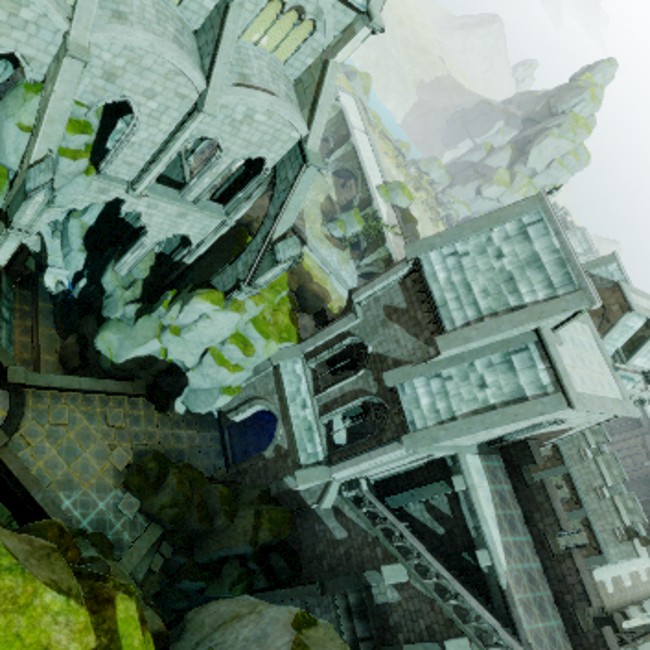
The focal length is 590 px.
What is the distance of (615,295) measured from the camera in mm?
45192

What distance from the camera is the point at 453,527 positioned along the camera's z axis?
29.7m

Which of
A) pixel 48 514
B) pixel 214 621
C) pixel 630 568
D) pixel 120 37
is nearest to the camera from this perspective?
pixel 214 621

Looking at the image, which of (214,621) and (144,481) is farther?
(144,481)

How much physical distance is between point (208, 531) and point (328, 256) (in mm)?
37571

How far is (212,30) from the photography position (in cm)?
2385

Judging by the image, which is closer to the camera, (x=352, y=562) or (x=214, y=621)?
(x=214, y=621)

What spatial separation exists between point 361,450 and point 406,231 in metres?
43.9

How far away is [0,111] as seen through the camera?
20.9m

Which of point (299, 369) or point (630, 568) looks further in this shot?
point (630, 568)

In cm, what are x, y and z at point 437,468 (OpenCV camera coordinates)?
(525, 708, 3069)

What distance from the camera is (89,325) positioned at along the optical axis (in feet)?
120

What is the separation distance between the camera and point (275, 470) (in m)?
32.7

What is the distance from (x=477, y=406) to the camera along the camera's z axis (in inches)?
1074

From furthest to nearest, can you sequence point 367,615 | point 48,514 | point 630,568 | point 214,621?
point 630,568 > point 367,615 > point 48,514 > point 214,621

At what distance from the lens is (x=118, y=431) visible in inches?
1227

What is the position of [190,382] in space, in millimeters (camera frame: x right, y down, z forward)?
(-7760, 3246, 32701)

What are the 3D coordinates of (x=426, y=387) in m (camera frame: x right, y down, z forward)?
(4.36, 2.84, 28.18)

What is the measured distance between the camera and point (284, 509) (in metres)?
31.4

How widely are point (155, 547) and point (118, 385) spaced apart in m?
8.82

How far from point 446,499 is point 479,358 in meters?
7.46

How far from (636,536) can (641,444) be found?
3332cm

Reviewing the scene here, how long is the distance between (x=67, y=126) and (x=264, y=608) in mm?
19258
